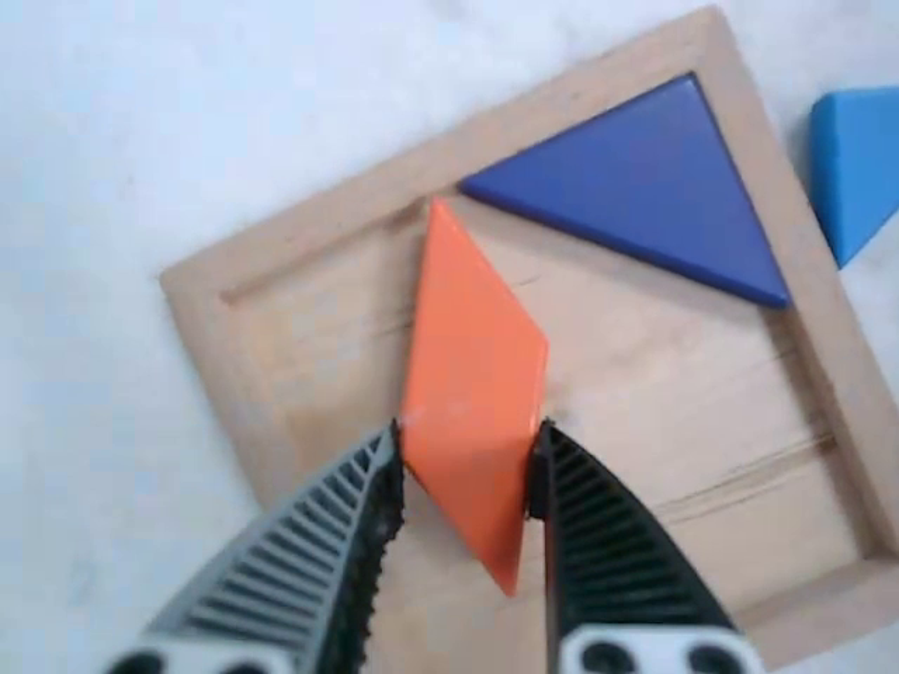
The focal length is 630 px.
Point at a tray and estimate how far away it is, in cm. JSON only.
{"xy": [242, 381], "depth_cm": 13.0}
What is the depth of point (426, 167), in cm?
12.3
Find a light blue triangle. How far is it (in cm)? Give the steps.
Location: (850, 160)
Endpoints: (852, 89), (852, 259)
Size in the image = 259 - 89 = 170 px
Real size ≈ 3.2 cm
Depth = focal length × real size / size in the image = 630 × 3.2 / 170 = 11.9 cm
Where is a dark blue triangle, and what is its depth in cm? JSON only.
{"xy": [653, 184], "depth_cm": 12.1}
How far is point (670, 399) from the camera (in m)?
0.129
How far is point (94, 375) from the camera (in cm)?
13.8
